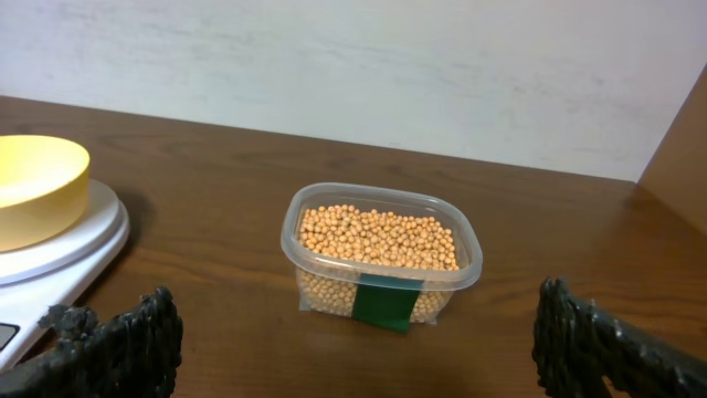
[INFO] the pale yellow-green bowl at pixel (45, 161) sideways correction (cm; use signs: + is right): -27.0
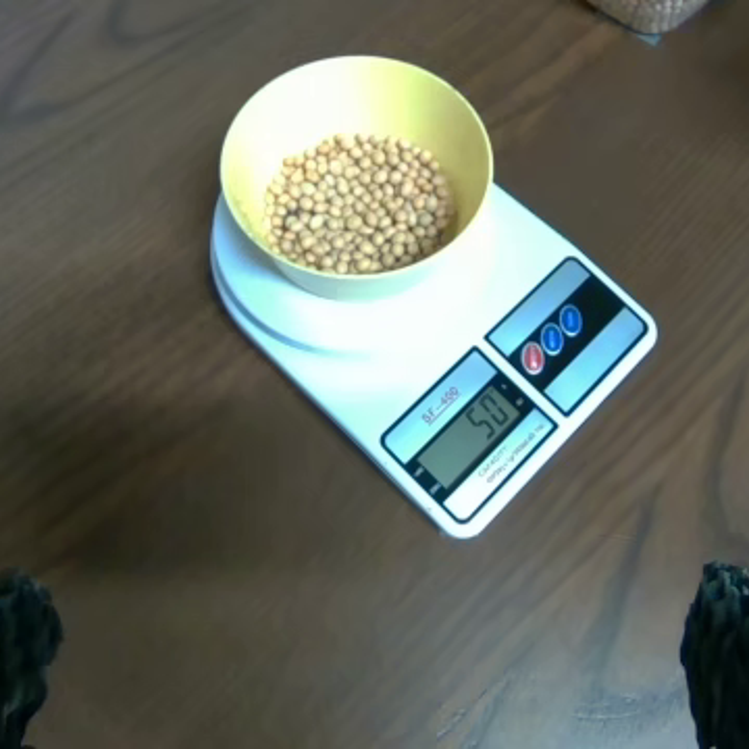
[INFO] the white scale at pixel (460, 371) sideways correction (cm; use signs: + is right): +4.1
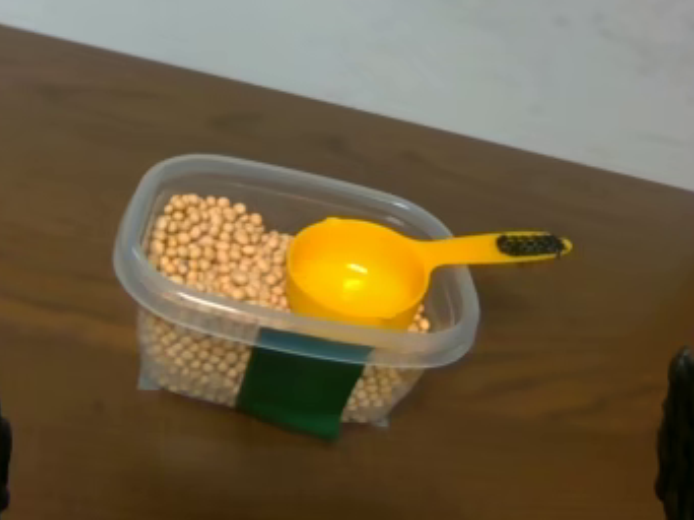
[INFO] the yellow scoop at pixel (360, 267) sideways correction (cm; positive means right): +1.7
